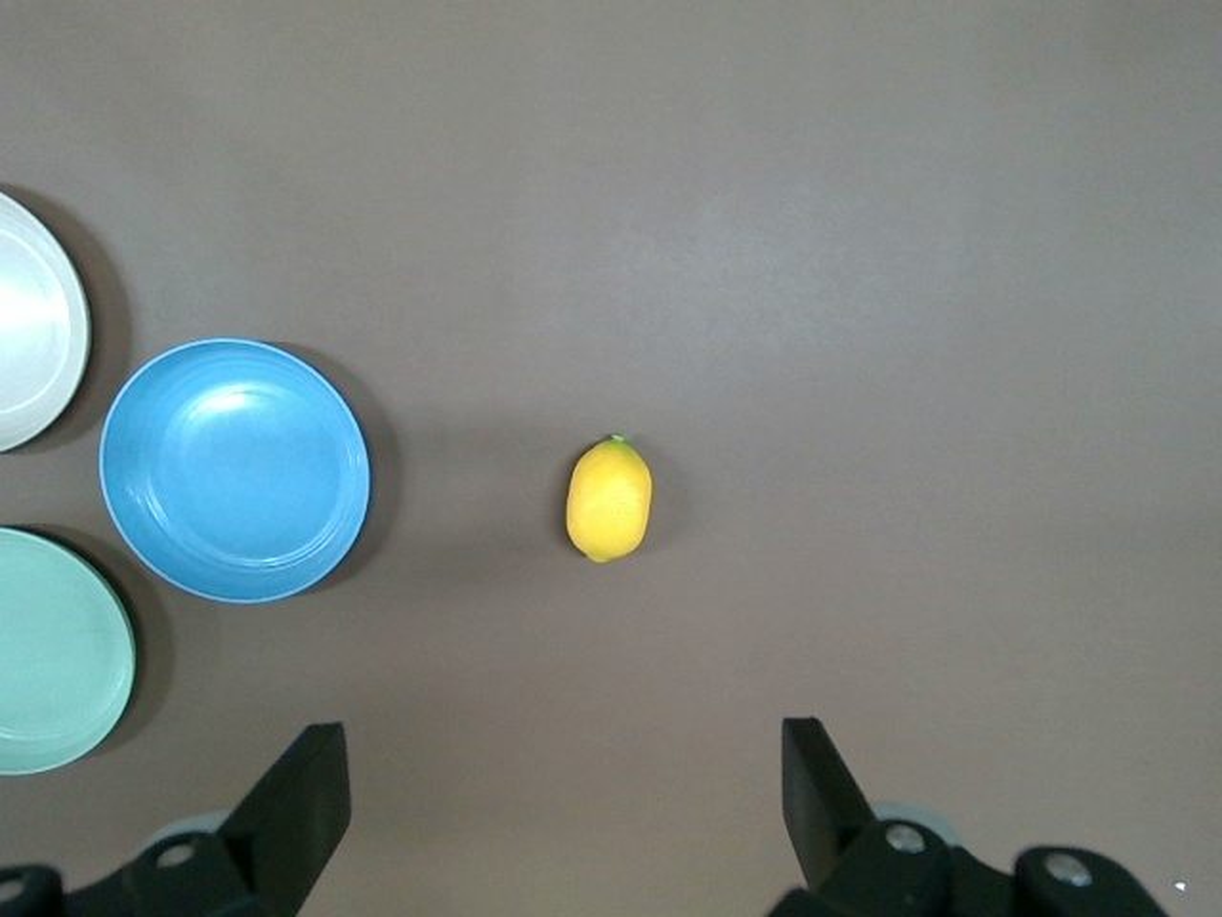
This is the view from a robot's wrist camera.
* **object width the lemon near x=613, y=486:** 57 millimetres
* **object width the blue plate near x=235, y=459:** 197 millimetres
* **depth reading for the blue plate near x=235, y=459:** 555 millimetres
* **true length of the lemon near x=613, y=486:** 91 millimetres
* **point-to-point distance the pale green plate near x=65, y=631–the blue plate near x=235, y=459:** 194 millimetres
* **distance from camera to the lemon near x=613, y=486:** 513 millimetres
